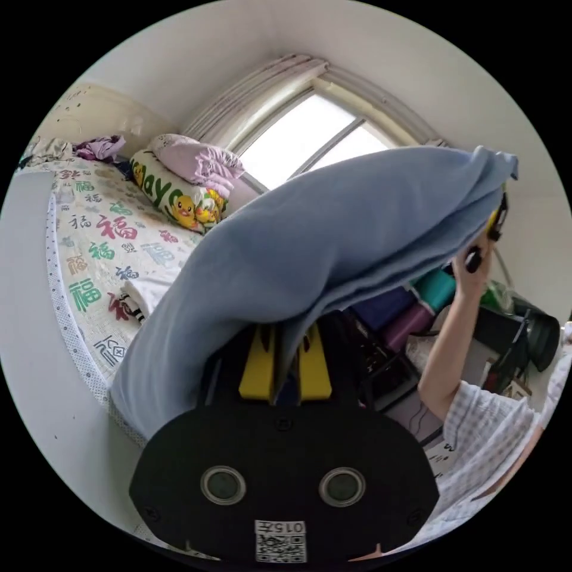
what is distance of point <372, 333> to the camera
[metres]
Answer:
Approx. 0.771 m
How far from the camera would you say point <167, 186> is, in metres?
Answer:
Approx. 0.767 m
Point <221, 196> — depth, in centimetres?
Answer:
Approx. 105.8 cm
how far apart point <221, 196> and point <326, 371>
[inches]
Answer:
Approx. 52.4 in
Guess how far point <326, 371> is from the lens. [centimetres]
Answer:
Approx. 6.8 cm
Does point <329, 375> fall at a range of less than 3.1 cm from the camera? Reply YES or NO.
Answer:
NO
